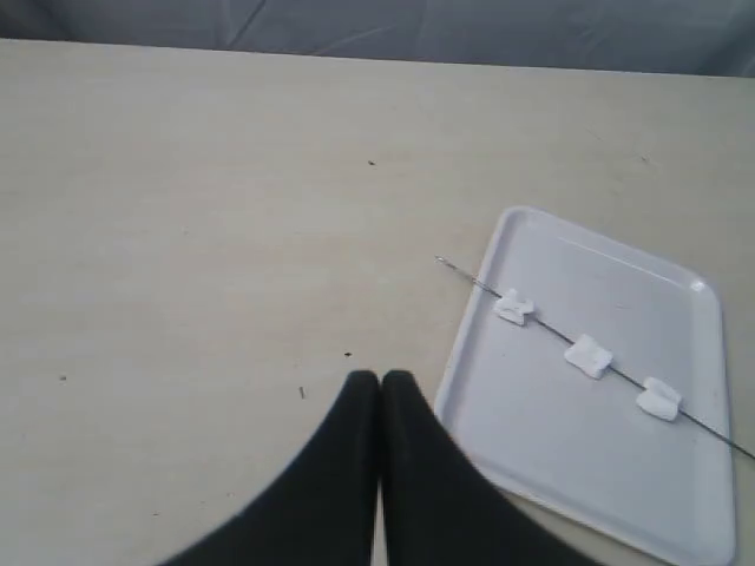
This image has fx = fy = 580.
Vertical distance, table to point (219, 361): 0.0 cm
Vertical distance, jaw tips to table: 22.0 cm
